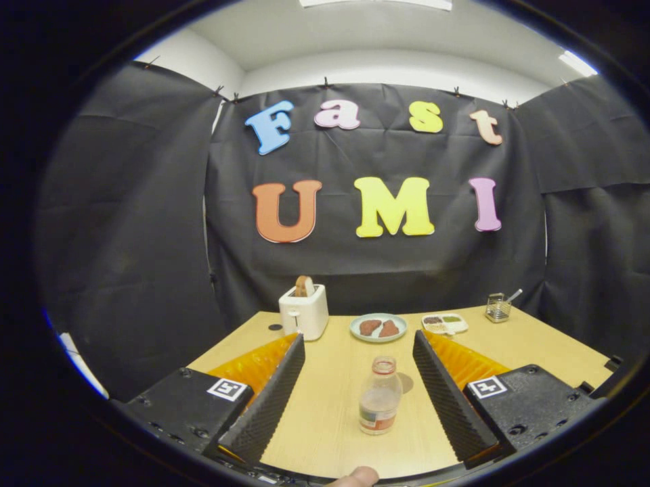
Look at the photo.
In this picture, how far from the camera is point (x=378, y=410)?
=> Somewhere near 20.4 cm.
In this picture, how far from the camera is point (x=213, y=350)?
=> Somewhere near 55.7 cm.
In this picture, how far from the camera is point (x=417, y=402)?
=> Somewhere near 29.0 cm.
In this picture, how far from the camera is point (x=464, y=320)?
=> Somewhere near 66.4 cm.
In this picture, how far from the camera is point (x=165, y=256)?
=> Somewhere near 70.2 cm.
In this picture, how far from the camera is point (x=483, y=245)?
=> Somewhere near 83.9 cm.
